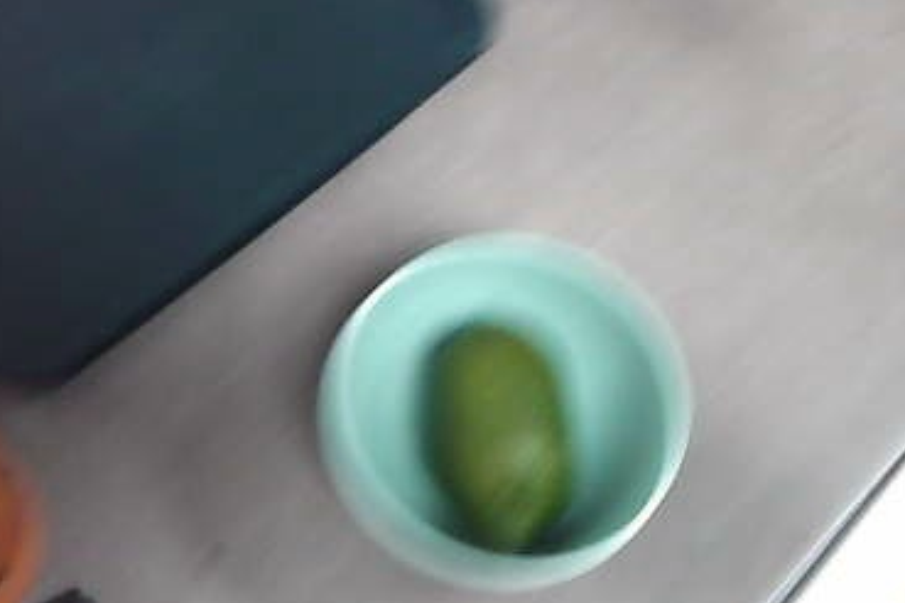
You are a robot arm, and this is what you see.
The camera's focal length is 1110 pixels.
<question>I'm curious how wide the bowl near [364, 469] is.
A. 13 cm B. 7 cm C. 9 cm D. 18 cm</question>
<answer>A. 13 cm</answer>
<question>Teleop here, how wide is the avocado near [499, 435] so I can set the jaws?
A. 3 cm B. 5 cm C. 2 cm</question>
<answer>B. 5 cm</answer>
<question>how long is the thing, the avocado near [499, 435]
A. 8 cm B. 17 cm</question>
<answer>A. 8 cm</answer>
